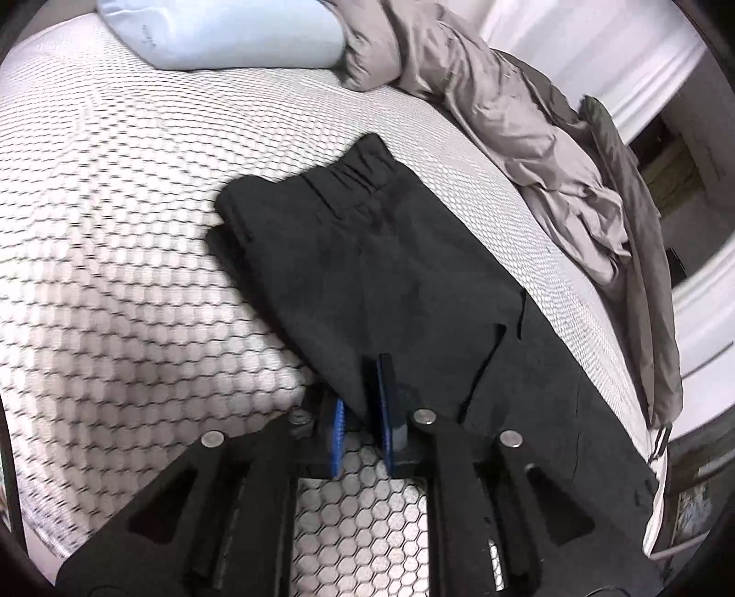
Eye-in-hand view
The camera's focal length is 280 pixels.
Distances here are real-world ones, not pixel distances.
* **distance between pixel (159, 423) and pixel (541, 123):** 79.5 centimeters
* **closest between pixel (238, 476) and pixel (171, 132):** pixel (238, 476)
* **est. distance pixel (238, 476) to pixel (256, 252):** 10.5 centimeters
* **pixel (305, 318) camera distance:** 13.4 centimeters
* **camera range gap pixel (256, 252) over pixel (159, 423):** 4.5 centimeters
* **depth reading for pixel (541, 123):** 47.7 centimeters
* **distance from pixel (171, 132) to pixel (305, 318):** 19.9 centimeters
